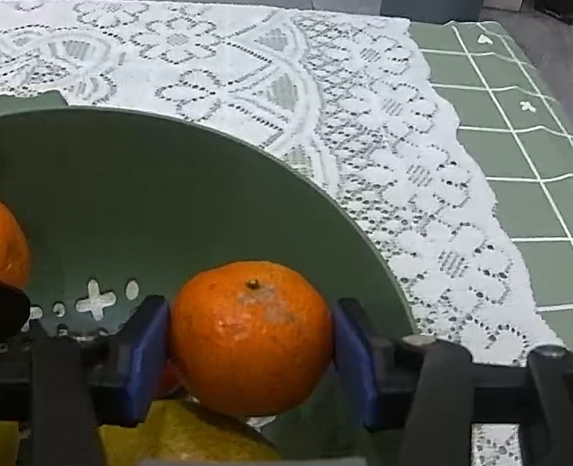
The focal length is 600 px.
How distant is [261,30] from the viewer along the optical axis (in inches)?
16.96

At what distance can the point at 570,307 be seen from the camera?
278mm

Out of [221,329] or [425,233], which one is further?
[425,233]

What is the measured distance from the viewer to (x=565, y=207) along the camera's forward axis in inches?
13.04

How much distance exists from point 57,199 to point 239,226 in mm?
71

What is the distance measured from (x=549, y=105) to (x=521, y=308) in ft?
0.693

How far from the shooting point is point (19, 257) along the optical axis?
0.598 feet

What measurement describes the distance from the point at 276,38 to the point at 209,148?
0.245 metres

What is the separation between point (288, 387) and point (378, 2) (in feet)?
4.919

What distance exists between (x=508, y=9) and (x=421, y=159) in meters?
1.470

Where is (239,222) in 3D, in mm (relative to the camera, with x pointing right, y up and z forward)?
(-17, 4, 215)

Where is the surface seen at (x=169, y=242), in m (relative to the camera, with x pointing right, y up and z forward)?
(-0.045, -0.004, 0.233)

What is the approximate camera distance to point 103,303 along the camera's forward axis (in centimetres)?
24.4

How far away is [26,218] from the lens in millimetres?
221

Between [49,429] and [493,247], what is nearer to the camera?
[49,429]

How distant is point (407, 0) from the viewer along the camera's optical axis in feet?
4.372

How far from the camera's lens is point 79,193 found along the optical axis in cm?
22.2

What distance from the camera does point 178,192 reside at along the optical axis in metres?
0.219

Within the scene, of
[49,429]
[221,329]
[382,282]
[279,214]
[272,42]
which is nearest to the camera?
[49,429]

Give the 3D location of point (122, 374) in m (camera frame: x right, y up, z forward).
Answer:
(-0.027, -0.024, 0.097)

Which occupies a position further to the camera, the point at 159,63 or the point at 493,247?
the point at 159,63

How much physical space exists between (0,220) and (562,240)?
0.278 meters

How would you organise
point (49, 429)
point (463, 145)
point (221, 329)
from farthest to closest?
1. point (463, 145)
2. point (221, 329)
3. point (49, 429)
